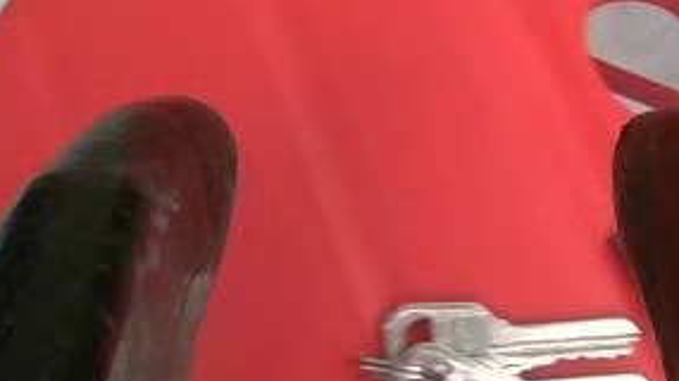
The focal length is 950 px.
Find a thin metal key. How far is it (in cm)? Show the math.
Location: (463, 327)
Opposite edges: (384, 326), (633, 350)
Apparent size = sqrt((633 - 384)^2 + (350 - 326)^2) = 250 px
True size: about 4.5 cm
Distance = focal length * true size / apparent size = 950 * 4.5 / 250 = 17.1 cm
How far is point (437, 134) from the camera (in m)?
0.186
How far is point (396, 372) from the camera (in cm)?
16.8
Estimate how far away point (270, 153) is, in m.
0.184
